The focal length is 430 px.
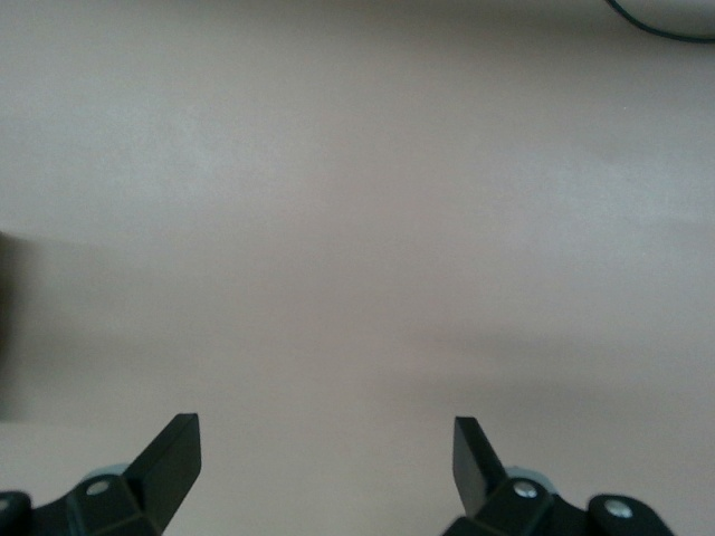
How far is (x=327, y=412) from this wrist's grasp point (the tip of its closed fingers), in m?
0.443

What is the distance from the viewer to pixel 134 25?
54.1 centimetres

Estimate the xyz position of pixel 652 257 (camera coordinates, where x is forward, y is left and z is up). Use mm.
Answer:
(577, -394, 17)

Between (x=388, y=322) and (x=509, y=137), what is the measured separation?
289 mm

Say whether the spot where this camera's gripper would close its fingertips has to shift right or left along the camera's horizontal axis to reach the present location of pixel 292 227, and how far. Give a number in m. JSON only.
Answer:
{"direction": "left", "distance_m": 0.078}

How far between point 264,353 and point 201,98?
13.39 inches

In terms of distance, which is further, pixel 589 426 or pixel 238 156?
pixel 589 426

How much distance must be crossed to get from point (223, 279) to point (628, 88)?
1.919 feet

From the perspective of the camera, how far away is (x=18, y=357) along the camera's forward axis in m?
0.572

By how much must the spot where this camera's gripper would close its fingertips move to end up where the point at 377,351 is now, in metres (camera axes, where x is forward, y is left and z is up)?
(0.416, -0.033, -0.049)

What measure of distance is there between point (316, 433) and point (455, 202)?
0.362 meters

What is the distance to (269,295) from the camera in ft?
1.874

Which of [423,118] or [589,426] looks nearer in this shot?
[423,118]

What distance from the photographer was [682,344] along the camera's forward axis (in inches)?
23.11

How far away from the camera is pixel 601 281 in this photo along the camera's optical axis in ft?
1.897

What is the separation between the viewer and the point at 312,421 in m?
0.585

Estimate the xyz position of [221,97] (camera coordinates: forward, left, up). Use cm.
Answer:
(55.0, 17.7, 22.0)

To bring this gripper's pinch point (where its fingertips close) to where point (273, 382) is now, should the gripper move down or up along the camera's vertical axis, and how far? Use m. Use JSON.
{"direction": "down", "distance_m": 0.092}

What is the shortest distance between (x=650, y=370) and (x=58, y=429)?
813 millimetres

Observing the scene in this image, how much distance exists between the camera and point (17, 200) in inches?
21.88

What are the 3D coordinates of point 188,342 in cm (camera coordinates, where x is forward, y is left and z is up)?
(57.5, 22.9, -9.7)

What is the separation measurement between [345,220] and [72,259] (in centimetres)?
36.4

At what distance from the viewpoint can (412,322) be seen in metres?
0.578

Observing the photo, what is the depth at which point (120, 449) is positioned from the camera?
58.5cm
